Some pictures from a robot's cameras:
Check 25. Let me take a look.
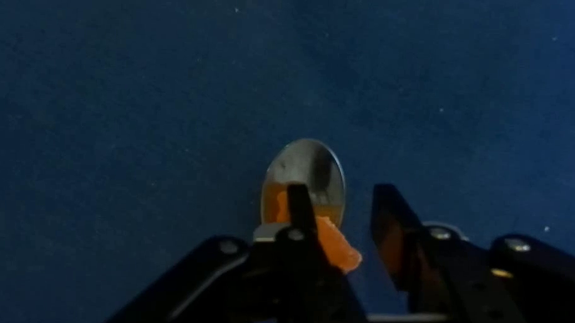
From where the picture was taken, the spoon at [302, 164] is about 0.19 m away.
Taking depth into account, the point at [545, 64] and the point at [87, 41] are 0.19 m apart.
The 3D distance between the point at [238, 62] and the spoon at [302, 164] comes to 0.05 m.
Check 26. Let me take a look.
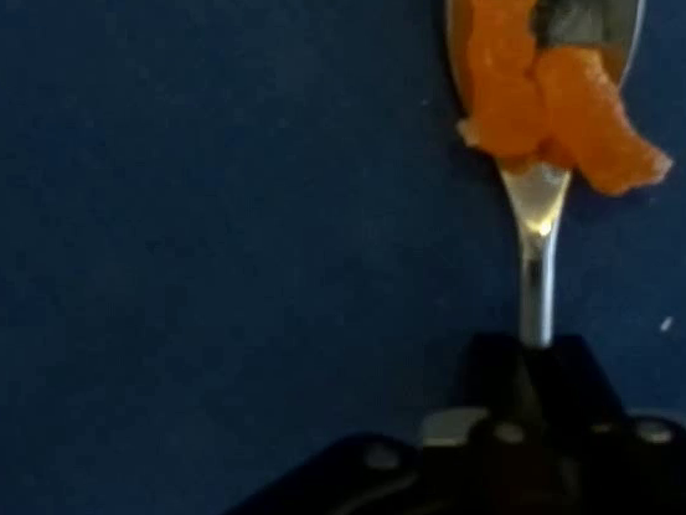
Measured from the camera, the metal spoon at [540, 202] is 0.16 m away.
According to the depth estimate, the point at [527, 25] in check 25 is 0.20 m from the camera.
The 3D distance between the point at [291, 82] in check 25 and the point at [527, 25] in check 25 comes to 0.10 m.
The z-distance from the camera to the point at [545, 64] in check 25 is 0.20 m.
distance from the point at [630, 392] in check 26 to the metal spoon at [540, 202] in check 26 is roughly 0.04 m
